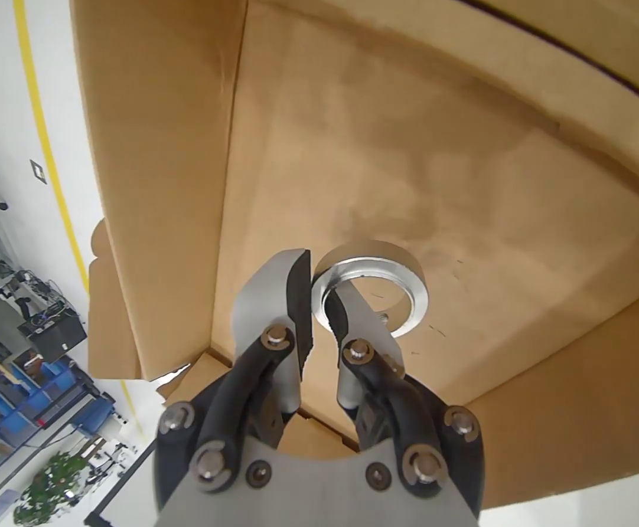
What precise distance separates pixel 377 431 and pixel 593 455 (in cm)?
9.1

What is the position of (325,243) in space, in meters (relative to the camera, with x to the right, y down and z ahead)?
(0.003, -0.011, 0.163)

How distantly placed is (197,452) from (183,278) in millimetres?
162

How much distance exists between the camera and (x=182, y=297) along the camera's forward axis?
8.45 inches

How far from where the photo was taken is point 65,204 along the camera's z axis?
1.67 m

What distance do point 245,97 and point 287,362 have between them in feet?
0.42

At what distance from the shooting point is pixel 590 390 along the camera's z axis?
0.354 ft

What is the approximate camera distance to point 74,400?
374.4 centimetres

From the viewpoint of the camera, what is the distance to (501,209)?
114 mm

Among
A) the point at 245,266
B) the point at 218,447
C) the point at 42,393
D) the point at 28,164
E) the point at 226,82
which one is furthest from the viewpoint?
the point at 42,393

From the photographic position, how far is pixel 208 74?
0.412 ft

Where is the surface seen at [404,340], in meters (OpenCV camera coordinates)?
(0.052, 0.048, 0.172)

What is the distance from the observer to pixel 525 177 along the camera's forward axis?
105 millimetres

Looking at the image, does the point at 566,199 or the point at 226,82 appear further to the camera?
the point at 226,82

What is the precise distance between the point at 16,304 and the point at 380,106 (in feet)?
15.02

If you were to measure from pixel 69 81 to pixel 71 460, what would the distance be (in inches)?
178.74

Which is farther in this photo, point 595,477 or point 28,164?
point 28,164

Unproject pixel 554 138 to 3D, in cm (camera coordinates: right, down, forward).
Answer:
(8.1, -4.3, 9.5)

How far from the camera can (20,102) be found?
1345 mm

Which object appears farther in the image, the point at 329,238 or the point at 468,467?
the point at 329,238

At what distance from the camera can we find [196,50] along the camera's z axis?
0.12 meters

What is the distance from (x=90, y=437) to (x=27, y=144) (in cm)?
402.9

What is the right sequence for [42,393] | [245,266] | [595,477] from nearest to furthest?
[595,477] < [245,266] < [42,393]
